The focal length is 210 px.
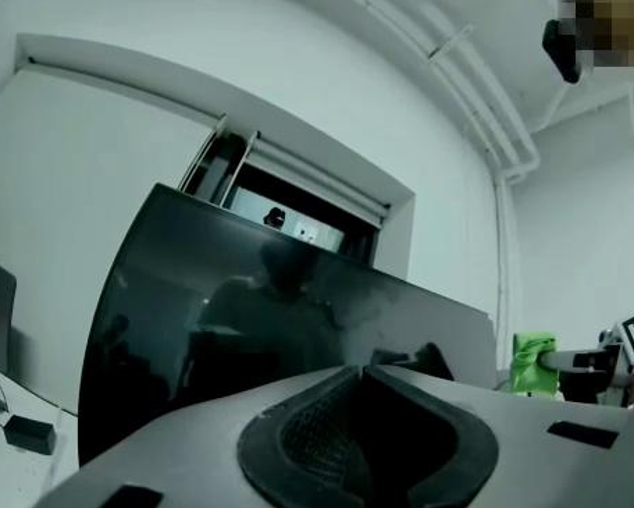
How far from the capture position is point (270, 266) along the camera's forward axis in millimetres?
187

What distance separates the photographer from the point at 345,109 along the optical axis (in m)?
0.80

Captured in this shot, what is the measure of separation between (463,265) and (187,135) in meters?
1.41

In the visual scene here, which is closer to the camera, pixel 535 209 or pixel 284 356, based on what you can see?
pixel 284 356

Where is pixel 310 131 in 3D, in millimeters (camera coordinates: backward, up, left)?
(-734, 457, 35)

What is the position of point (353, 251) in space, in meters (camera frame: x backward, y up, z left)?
(-1.079, 0.015, -0.191)

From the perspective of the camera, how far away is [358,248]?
1072 millimetres

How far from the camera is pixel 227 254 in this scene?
0.17m

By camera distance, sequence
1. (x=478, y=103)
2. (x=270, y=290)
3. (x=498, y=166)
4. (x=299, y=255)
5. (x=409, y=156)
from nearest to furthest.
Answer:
1. (x=270, y=290)
2. (x=299, y=255)
3. (x=409, y=156)
4. (x=478, y=103)
5. (x=498, y=166)

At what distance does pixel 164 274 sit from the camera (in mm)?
146

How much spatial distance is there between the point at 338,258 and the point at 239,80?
791 mm

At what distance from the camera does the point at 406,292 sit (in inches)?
10.08

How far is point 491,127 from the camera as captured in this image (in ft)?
3.87

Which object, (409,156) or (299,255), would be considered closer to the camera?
(299,255)

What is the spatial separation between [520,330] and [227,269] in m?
1.92

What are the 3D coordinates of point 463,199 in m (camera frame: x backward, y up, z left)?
(-1.125, 0.364, -0.927)

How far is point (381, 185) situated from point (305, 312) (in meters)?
0.87

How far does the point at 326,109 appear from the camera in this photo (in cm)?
75.6

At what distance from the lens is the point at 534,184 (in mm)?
1319

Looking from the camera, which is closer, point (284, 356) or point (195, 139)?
point (284, 356)

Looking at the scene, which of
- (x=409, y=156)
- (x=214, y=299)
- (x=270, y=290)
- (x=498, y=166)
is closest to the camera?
(x=214, y=299)

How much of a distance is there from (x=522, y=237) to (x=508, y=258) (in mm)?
427

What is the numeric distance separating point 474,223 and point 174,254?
153.1cm
